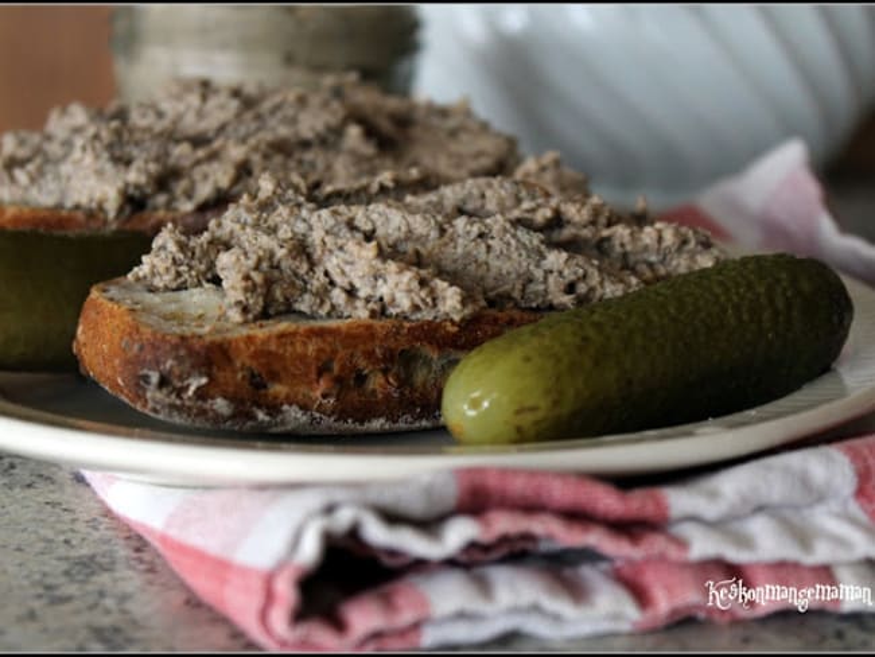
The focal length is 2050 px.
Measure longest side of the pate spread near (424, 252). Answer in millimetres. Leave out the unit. 98
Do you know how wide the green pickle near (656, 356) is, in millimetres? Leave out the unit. 22
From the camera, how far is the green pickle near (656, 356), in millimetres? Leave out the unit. 326
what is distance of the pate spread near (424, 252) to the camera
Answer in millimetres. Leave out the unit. 343
